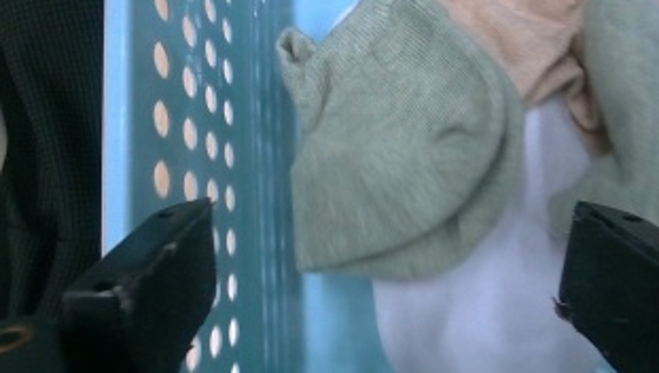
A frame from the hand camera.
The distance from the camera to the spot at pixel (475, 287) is 145mm.
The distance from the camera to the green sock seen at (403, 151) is 141mm.
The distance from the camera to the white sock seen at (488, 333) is 145mm.
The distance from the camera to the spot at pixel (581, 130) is 157mm.
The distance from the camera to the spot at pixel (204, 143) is 140mm.
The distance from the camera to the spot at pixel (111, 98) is 101mm.
